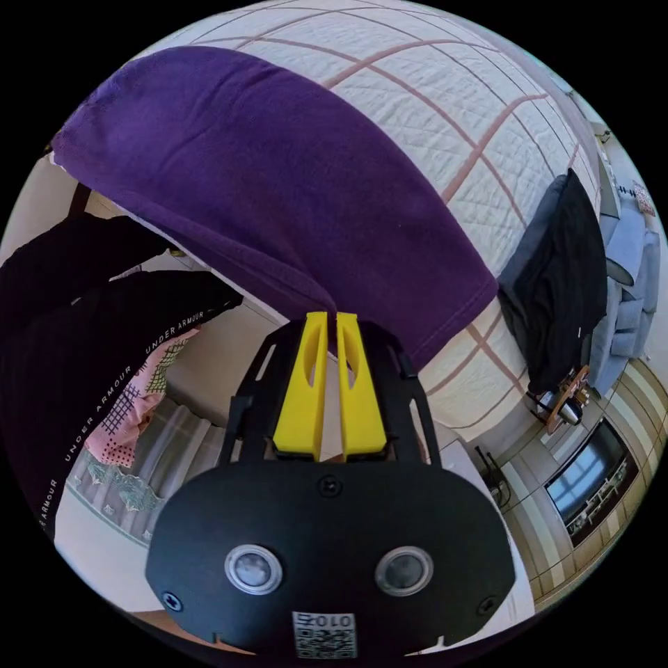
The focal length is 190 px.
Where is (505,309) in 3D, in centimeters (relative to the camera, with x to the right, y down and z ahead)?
(26.5, -4.8, 23.2)

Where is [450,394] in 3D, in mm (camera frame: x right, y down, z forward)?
(200, 94, 296)

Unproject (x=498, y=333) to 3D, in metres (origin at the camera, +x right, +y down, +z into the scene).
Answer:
(0.273, -0.011, 0.258)

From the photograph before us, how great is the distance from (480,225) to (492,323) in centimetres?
15.2

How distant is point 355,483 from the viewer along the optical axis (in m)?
0.045

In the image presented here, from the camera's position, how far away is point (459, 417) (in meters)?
0.332

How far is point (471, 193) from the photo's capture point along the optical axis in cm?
17.2

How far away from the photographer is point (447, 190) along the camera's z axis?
0.170m

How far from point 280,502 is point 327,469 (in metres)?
0.017

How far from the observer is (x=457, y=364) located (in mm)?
270

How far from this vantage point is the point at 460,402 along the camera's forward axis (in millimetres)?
310

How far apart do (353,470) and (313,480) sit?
0.012 meters

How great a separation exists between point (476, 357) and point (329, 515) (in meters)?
0.329

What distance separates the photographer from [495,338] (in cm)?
26.1

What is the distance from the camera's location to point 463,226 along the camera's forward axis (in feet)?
0.625

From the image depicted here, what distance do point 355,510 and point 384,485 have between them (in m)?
0.011

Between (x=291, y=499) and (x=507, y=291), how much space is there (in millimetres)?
344

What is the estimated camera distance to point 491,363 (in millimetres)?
282
